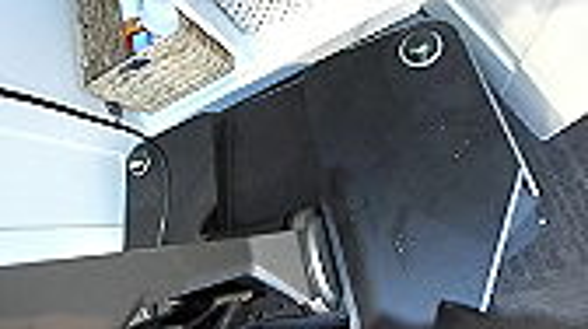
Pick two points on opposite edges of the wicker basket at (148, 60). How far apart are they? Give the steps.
Real size ≈ 35.3 cm
Edge pixels: (82, 44), (214, 77)
Apparent size = √((214 - 82)² + (77 - 44)²) = 136 px
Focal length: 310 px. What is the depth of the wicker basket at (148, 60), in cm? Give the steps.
Depth = focal length · real size / apparent size = 310 · 35.3 / 136 = 80.5 cm
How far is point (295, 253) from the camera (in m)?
0.322
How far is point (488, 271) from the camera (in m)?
0.338
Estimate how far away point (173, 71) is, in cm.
73.2
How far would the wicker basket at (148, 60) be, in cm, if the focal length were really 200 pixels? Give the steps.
Depth = focal length · real size / apparent size = 200 · 35.3 / 136 = 51.9 cm
